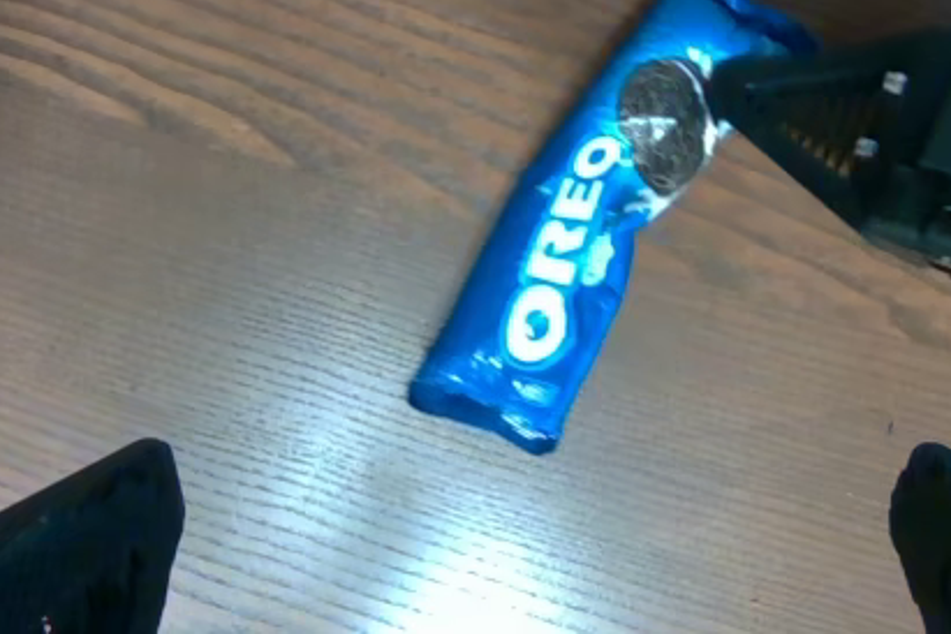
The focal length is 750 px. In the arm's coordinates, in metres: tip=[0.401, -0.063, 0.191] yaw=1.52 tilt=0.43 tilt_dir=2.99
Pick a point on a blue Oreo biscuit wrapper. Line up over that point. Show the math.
Blue Oreo biscuit wrapper: at (514, 352)
Where the gripper would land: (508, 298)
Error right in the picture ≈ 0.002 m
Error up in the picture ≈ -0.020 m
Picture right, in the arm's axes = (cos(yaw), sin(yaw)) = (cos(1.52), sin(1.52)) = (0.051, 0.999)
Picture up, in the arm's axes = (-sin(yaw), cos(yaw)) = (-0.999, 0.051)
Move = error right · picture right + error up · picture up = 0.002 · (0.051, 0.999) + (-0.020) · (-0.999, 0.051) = (0.020, 0.001) m
New position = tip + move = (0.401, -0.063) + (0.020, 0.001) = (0.421, -0.062) m
Distance to move = √(0.020² + 0.001²) = 0.02002 m
Lined up to begin with (within 0.02 m)? 0.02002 ≥ 0.02, so no
